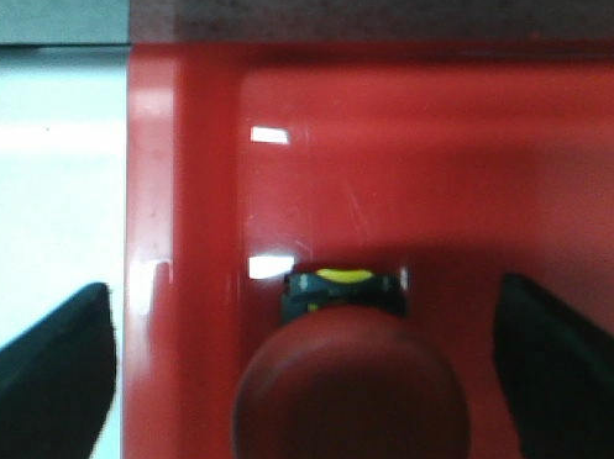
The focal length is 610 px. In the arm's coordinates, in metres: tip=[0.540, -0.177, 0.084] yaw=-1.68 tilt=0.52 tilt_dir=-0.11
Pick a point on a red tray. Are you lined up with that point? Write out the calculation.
Red tray: at (444, 168)
Spot straight below the gripper: (319, 326)
Gap right in the image ≈ 0.036 m
Gap up in the image ≈ 0.037 m
Image right, in the arm's axes = (cos(yaw), sin(yaw)) = (cos(-1.68), sin(-1.68)) = (-0.109, -0.994)
Image up, in the arm's axes = (-sin(yaw), cos(yaw)) = (0.994, -0.109)
Move = gap right · image right + gap up · image up = 0.036 · (-0.109, -0.994) + 0.037 · (0.994, -0.109) = (0.033, -0.040) m
Target = tip + move = (0.540, -0.177) + (0.033, -0.040) = (0.573, -0.217) m
Distance to move = √(0.033² + (-0.040)²) = 0.052 m
Lined up (within 0.02 m)? 0.052 ≥ 0.02, so no
